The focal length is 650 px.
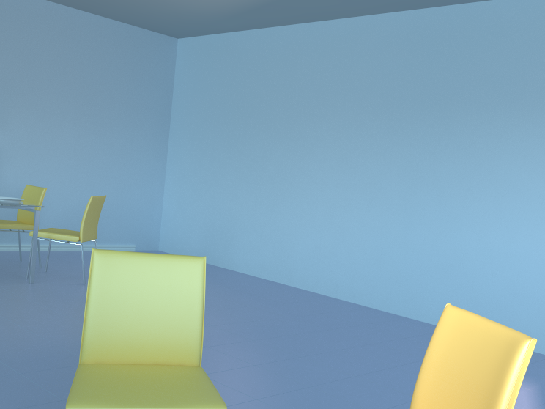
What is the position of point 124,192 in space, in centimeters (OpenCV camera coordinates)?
(-166, -13, 742)

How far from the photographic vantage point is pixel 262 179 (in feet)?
21.2

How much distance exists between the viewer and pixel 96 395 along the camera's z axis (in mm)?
1609

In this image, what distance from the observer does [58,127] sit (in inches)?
268

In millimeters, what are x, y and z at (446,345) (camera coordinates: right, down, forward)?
(412, 334, 1514)

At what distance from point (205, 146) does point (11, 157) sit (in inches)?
77.5

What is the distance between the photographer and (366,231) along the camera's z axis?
5.45 metres

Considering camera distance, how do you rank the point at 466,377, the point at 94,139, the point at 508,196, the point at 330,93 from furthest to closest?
1. the point at 94,139
2. the point at 330,93
3. the point at 508,196
4. the point at 466,377

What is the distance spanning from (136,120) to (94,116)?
518mm

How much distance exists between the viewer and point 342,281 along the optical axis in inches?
221

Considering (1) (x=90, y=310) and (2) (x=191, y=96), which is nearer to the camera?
(1) (x=90, y=310)

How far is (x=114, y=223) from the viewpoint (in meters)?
7.36

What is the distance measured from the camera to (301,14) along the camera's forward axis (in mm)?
5999

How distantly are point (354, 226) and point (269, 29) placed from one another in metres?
2.35

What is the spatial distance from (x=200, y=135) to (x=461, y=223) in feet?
11.4

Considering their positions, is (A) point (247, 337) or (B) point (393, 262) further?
(B) point (393, 262)

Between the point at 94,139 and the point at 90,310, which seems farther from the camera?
the point at 94,139

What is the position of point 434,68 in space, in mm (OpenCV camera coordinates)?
(1295, -1083, 5185)

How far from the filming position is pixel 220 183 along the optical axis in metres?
6.99

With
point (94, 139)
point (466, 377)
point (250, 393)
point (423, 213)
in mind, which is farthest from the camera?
point (94, 139)

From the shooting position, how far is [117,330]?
193 cm

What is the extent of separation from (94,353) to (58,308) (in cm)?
248

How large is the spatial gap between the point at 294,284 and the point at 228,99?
2.17 m
